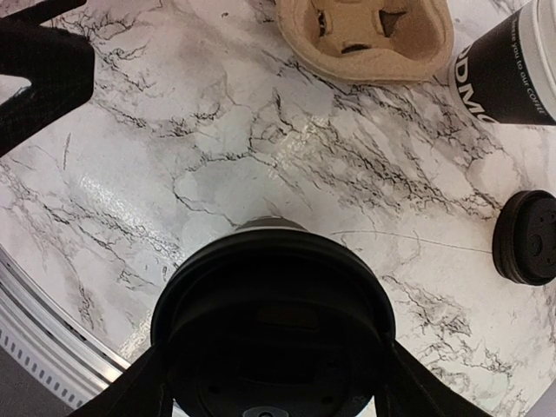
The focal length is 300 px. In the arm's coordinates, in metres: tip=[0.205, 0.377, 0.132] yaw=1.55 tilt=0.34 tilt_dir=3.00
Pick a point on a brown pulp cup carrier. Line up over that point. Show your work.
Brown pulp cup carrier: pixel (350, 41)
Going straight down, the gripper lands at: (274, 357)
Gap right in the image ≈ 0.057 m
Gap up in the image ≈ 0.149 m
Image right, in the arm's axes = (cos(yaw), sin(yaw)) = (cos(1.55), sin(1.55)) = (0.021, 1.000)
Image up, in the arm's axes = (-sin(yaw), cos(yaw)) = (-1.000, 0.021)
Move = gap right × image right + gap up × image up = 0.057 × (0.021, 1.000) + 0.149 × (-1.000, 0.021) = (-0.148, 0.060) m
Goal = tip + move = (0.205, 0.377) + (-0.148, 0.060) = (0.057, 0.437) m
Length of the move = √((-0.148)² + 0.060²) = 0.160 m
Lined up before the move (within 0.02 m)? 0.160 ≥ 0.02, so no
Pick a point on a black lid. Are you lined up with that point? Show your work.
Black lid: pixel (524, 242)
Going straight down, the gripper lands at: (274, 357)
Gap right in the image ≈ 0.218 m
Gap up in the image ≈ 0.008 m
Image right, in the arm's axes = (cos(yaw), sin(yaw)) = (cos(1.55), sin(1.55)) = (0.021, 1.000)
Image up, in the arm's axes = (-sin(yaw), cos(yaw)) = (-1.000, 0.021)
Move = gap right × image right + gap up × image up = 0.218 × (0.021, 1.000) + 0.008 × (-1.000, 0.021) = (-0.003, 0.218) m
Goal = tip + move = (0.205, 0.377) + (-0.003, 0.218) = (0.202, 0.595) m
Length of the move = √((-0.003)² + 0.218²) = 0.218 m
Lined up (within 0.02 m)? 0.218 ≥ 0.02, so no
